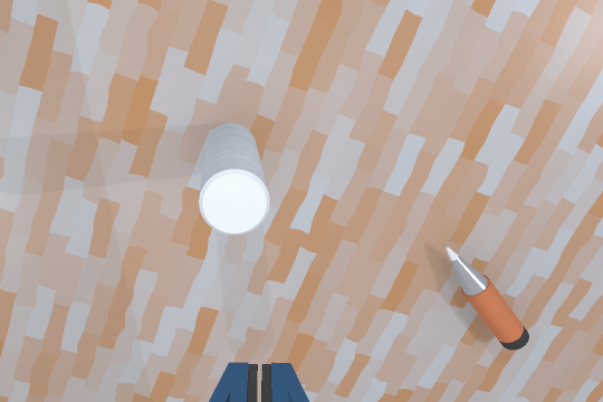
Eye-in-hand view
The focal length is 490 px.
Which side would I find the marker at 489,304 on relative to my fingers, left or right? Right
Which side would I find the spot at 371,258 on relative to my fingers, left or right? Right
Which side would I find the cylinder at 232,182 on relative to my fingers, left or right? Left
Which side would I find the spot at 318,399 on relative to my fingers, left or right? Right
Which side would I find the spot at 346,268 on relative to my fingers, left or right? Right
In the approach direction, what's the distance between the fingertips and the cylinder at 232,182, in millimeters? 94 mm
